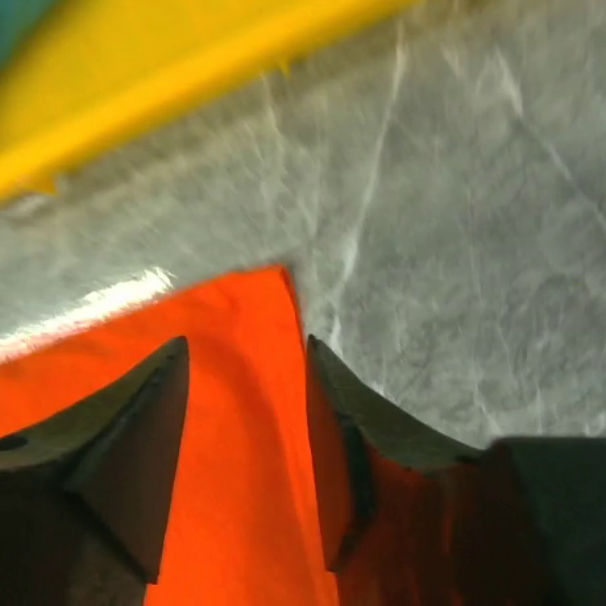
Give the depth of the yellow tray located at (137, 46) relative to the camera.
A. 41 cm B. 25 cm C. 15 cm
B. 25 cm
How far apart sideways are the gripper tips and the yellow tray located at (137, 46), and in what direction?
A. 6 cm left B. 6 cm right
A. 6 cm left
How far are you from the creased orange cloth located at (243, 539)? Measure from the fingertips.
A. 16 cm B. 29 cm
A. 16 cm
